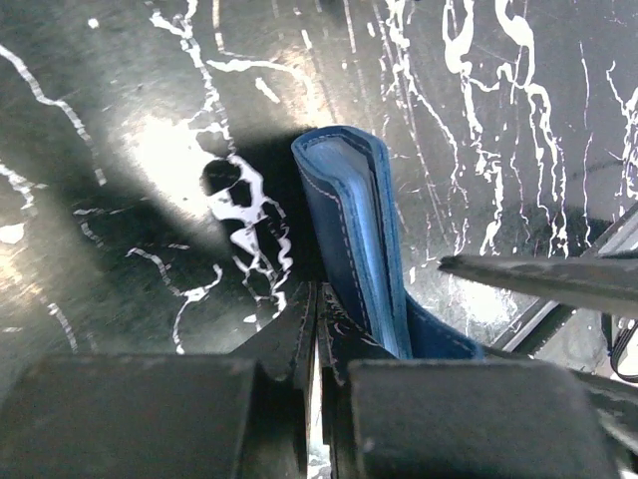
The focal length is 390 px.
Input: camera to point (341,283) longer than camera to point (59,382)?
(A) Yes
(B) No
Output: A
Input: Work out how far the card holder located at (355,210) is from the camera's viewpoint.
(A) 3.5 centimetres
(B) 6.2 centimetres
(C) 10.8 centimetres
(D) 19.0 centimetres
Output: C
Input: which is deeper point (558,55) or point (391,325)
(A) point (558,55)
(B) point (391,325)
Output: A
